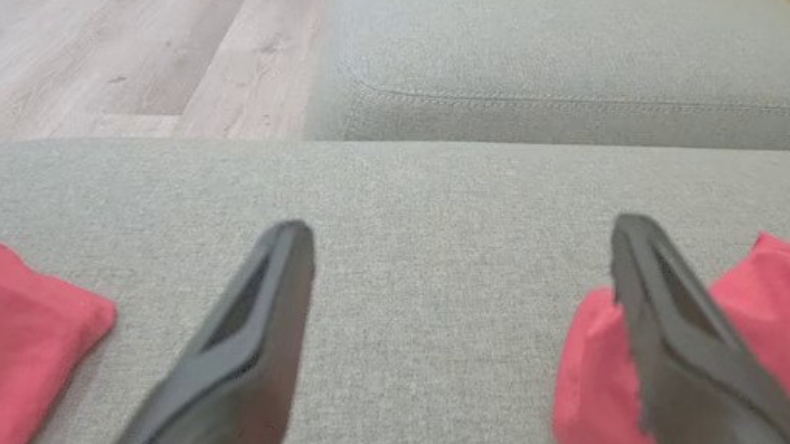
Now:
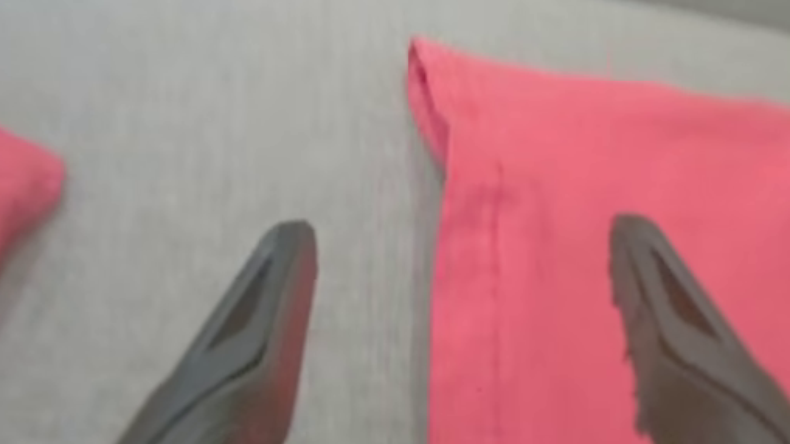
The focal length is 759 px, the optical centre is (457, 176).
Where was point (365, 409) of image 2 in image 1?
[316, 429]
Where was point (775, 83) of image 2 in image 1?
[660, 183]
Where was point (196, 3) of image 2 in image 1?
[207, 194]
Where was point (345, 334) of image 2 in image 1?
[304, 386]
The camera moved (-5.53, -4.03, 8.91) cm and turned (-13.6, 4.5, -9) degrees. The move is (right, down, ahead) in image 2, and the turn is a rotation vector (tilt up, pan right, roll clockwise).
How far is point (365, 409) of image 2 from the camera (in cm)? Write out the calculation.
In image 1: (316, 429)
Lens distortion: small
Without the rotation = (316, 429) rotated by (13.6, -4.5, 9) degrees = (238, 215)
Shift in y = 215 - 409 = -194 px
Pixels from centre = 215 - 176 = 39 px
Depth = (focal length * move down - pixels from centre * move ahead) / shift = (759 * (-4.03) - 39 * 8.91) / (-194) = (-3058.77 - 347.49) / (-194) = -3406.26 / (-194) = 17.6 cm
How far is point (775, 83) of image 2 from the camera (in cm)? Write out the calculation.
In image 1: (660, 183)
Lens distortion: small
Without the rotation = (660, 183) rotated by (13.6, -4.5, 9) degrees = (612, 30)
Shift in x = 612 - 775 = -163 px
Pixels from centre = 612 - 457 = 155 px
Depth = (focal length * move right - pixels from centre * move ahead) / shift = (759 * (-5.53) - 155 * 8.91) / (-163) = (-4197.27 - 1381.05) / (-163) = -5578.32 / (-163) = 34.2 cm
